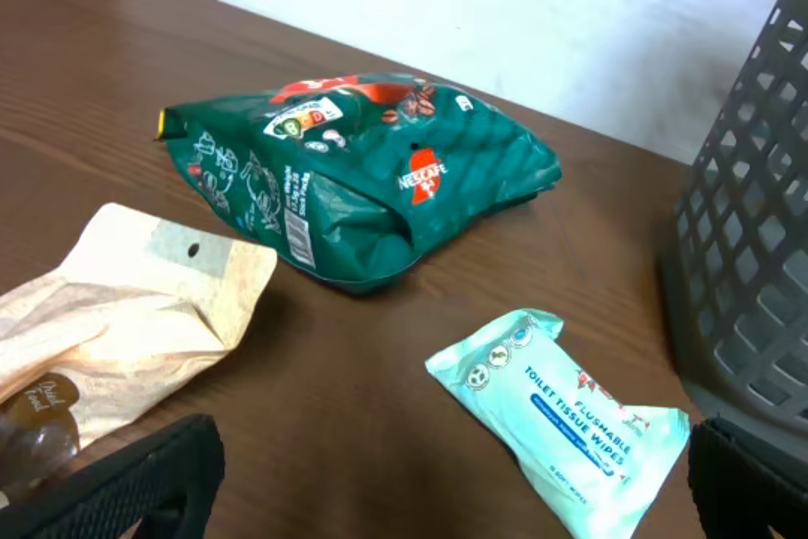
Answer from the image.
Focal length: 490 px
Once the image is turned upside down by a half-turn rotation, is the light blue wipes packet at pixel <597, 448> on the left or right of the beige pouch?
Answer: left
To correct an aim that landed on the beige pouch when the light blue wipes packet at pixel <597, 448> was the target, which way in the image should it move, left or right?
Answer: right
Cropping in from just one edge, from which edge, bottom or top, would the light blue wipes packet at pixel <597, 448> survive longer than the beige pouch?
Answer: top
